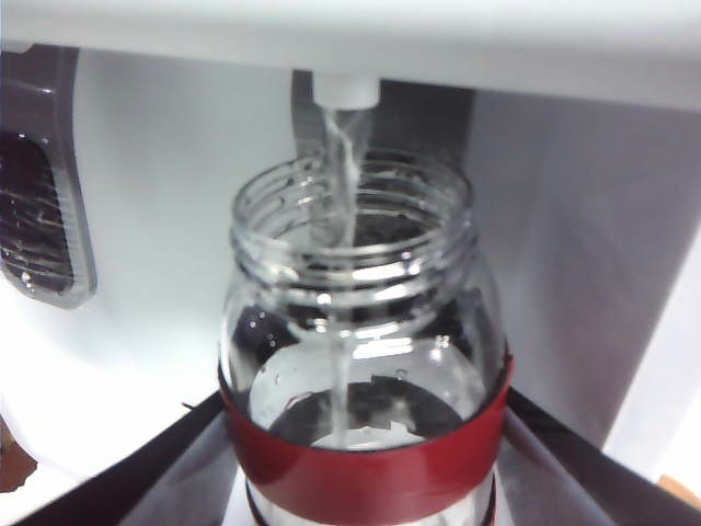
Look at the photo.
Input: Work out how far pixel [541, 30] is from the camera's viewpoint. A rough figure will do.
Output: 2 in
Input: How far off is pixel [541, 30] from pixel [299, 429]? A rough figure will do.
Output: 3 in
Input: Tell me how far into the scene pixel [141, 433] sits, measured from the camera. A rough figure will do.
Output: 10 in
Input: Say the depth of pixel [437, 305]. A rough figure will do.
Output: 3 in
